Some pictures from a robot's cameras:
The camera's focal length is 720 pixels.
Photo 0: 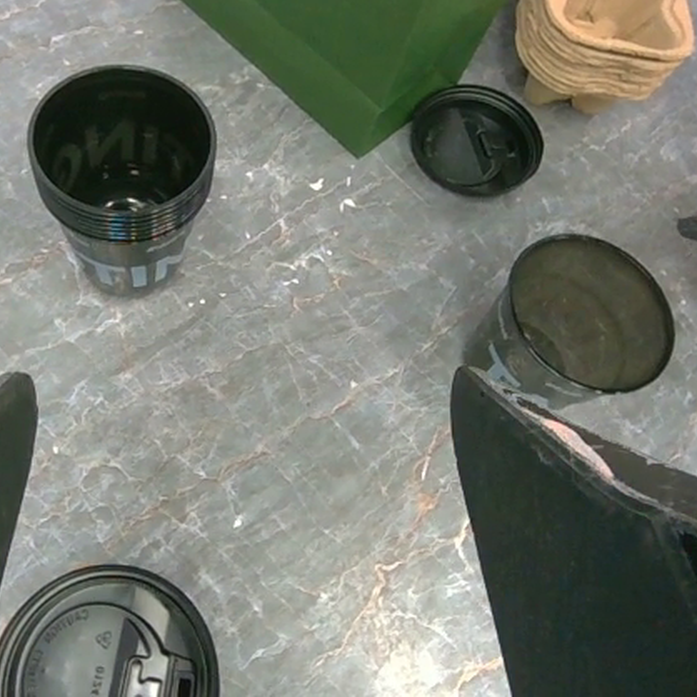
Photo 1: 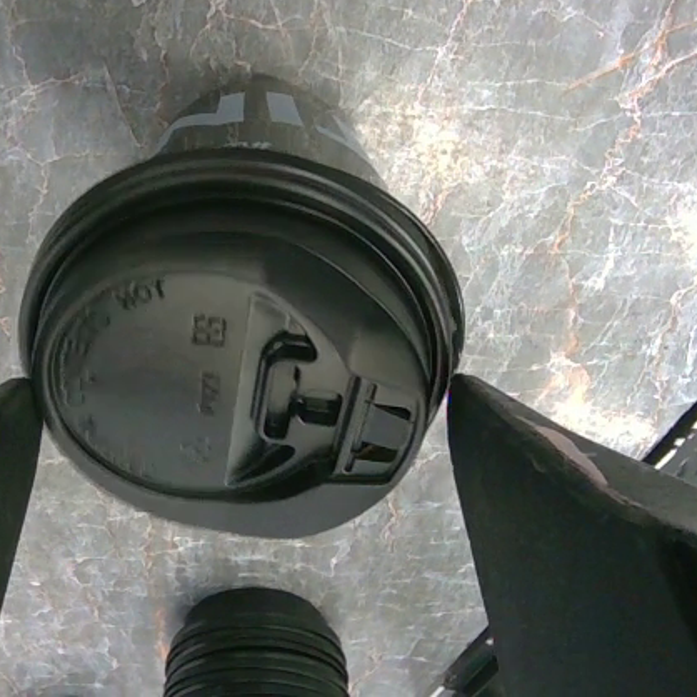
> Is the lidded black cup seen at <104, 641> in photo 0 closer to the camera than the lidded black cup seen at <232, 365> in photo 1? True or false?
false
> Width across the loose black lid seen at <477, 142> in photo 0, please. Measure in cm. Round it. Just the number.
9
